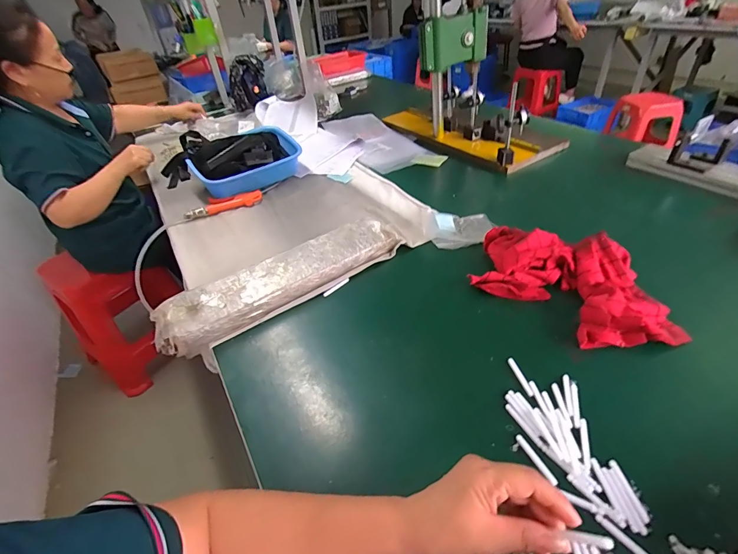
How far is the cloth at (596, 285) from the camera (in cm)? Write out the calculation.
Endpoints: (489, 231), (686, 343)
Actual span ≈ 36.4 cm
Span in pixels = √((686 − 489)² + (343 − 231)²) = 227 px
Focal length ≈ 370 px
Depth = focal length × actual span ÷ span in pixels = 370 × 36.4 ÷ 227 = 59.3 cm
